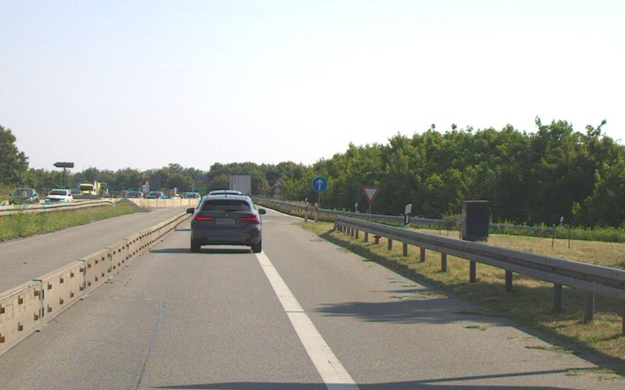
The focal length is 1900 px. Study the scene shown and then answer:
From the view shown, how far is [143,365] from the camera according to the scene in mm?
17107

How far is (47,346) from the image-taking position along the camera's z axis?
19.2 meters

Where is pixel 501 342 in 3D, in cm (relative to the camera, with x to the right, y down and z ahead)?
(200, 156, 2020)

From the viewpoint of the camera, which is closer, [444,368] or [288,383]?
[288,383]

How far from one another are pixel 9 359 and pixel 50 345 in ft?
7.98

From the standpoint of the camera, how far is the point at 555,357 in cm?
1850

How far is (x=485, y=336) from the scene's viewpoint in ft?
68.5

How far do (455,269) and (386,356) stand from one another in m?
18.0

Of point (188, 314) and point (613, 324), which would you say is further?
point (188, 314)

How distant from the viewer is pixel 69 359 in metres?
17.7

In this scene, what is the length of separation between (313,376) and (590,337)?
5.23 metres

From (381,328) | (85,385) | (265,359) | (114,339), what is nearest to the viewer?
(85,385)

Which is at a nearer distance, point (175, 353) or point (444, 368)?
point (444, 368)

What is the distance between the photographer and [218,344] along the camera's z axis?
19.5 meters

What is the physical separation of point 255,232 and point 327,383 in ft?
100

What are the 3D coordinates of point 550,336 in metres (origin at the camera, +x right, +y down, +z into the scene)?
(2.61, 1.54, 20.94)

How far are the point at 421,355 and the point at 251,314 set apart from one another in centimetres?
606

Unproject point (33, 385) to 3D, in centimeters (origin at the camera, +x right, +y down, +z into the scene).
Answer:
(-227, 154, 1539)

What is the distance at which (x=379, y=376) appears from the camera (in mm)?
16327

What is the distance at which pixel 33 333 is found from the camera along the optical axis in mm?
18355

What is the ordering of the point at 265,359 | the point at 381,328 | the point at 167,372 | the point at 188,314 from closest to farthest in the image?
the point at 167,372 < the point at 265,359 < the point at 381,328 < the point at 188,314

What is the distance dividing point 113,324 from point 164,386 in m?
6.85

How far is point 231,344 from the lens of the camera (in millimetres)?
19556
